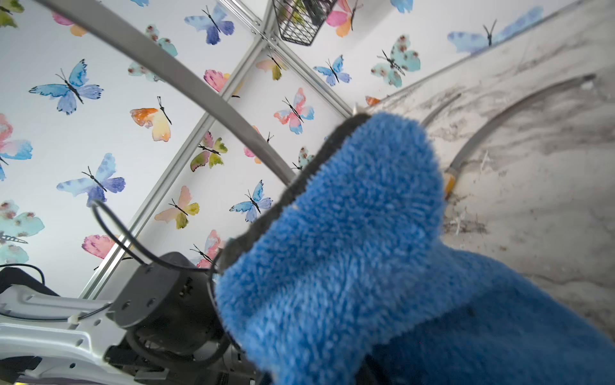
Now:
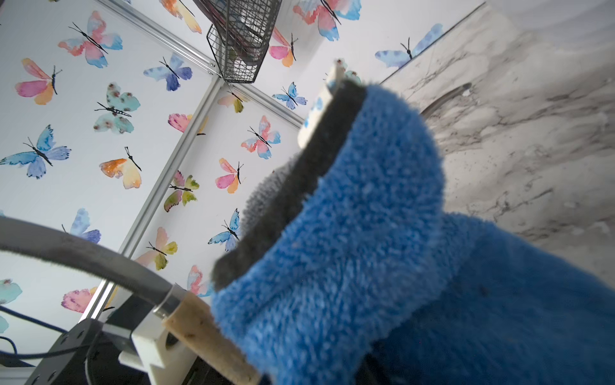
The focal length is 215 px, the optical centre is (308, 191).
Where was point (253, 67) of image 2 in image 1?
[315, 28]
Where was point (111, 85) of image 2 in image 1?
[150, 27]
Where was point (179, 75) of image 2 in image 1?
[220, 29]
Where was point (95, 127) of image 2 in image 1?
[130, 70]
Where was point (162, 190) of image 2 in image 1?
[191, 149]
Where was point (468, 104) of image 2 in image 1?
[591, 98]
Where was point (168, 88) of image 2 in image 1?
[208, 40]
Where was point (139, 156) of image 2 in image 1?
[171, 109]
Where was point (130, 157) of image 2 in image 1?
[161, 108]
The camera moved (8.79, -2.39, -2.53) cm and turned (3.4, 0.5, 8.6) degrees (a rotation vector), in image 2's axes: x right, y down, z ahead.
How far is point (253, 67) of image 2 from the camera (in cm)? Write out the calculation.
Same point in image 1: (315, 28)
Lens distortion: small, but non-square pixels can throw off triangulation
Estimated depth: about 47.2 cm
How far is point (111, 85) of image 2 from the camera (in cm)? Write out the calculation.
Same point in image 1: (150, 27)
Lens distortion: small, but non-square pixels can throw off triangulation
Estimated depth: about 65.7 cm
